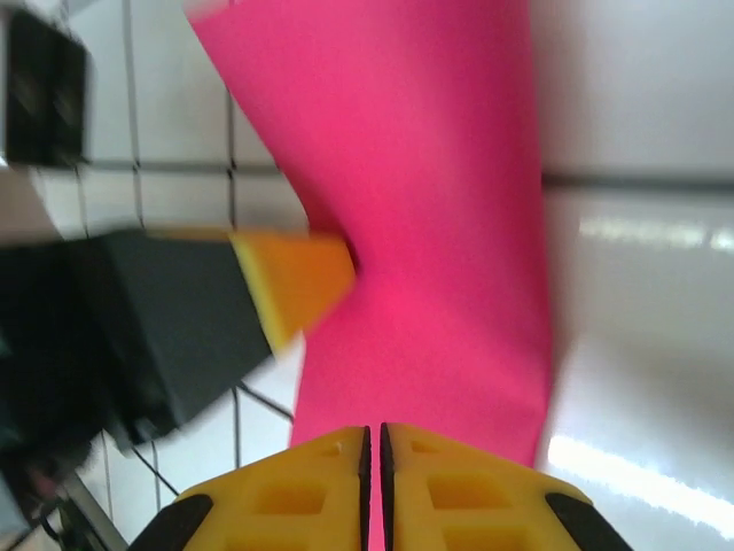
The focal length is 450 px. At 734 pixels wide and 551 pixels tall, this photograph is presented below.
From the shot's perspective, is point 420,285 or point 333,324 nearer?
point 420,285

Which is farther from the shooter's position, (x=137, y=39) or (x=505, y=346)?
(x=137, y=39)

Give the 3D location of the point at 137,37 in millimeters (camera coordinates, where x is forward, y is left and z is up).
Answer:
(237, 121, 128)

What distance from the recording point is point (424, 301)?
132 mm

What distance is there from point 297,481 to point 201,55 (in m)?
0.193

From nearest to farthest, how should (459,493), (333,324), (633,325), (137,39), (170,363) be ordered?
(459,493) < (633,325) < (170,363) < (333,324) < (137,39)

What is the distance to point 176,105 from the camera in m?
0.218

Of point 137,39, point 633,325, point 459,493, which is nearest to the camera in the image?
point 459,493

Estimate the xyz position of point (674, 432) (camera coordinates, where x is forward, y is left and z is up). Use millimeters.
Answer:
(96, -66, -32)

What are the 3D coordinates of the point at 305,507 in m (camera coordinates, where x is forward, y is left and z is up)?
(0.068, 0.009, -0.034)

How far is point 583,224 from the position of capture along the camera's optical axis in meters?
0.103

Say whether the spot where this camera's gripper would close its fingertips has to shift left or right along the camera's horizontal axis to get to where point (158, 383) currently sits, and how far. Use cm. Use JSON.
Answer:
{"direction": "left", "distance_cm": 5.9}

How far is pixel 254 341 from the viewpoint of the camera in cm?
12.4

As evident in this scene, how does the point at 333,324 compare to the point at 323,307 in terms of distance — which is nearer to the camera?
the point at 323,307

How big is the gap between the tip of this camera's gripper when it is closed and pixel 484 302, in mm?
48

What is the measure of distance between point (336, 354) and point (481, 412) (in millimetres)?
58

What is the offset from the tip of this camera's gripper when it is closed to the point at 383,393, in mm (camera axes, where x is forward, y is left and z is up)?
(58, -4, -3)

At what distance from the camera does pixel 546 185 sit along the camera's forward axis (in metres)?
0.107

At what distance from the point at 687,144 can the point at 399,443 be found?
3.14 inches

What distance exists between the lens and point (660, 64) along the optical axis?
0.292 ft

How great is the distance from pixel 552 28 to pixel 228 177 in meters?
0.140

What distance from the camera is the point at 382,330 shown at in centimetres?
14.8

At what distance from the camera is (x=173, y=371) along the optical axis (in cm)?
12.1

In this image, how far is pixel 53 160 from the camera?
138 mm

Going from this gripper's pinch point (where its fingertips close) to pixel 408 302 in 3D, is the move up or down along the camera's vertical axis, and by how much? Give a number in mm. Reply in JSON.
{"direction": "up", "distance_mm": 28}

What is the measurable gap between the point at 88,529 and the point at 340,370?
415 millimetres

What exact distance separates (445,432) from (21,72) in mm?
155
